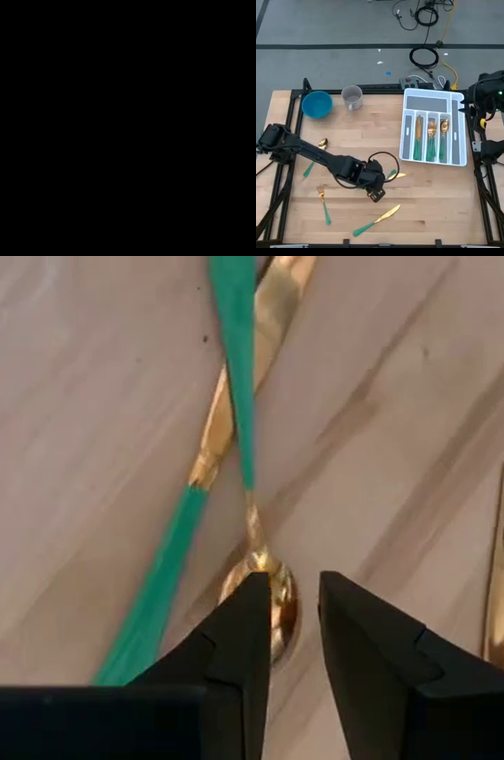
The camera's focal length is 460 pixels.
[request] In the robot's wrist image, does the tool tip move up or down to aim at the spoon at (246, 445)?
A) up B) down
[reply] A) up
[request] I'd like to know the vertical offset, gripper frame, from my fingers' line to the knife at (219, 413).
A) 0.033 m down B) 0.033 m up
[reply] B) 0.033 m up
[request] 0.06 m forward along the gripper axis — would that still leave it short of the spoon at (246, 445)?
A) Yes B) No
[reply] A) Yes
